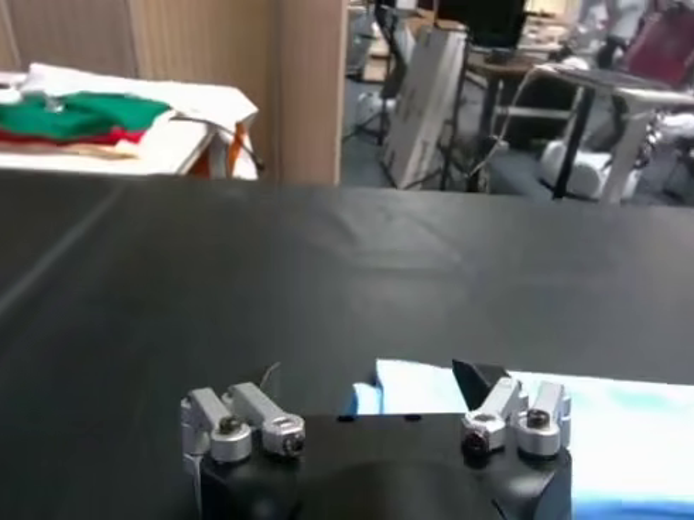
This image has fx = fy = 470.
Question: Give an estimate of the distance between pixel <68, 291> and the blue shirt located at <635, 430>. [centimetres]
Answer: 39.7 cm

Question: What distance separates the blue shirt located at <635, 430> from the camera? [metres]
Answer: 0.267 m

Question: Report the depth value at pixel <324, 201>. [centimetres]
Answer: 52.4 cm

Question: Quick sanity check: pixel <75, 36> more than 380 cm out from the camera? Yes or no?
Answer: No

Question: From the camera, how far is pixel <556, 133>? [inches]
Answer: 142.1 in

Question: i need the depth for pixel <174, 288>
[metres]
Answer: 0.366 m

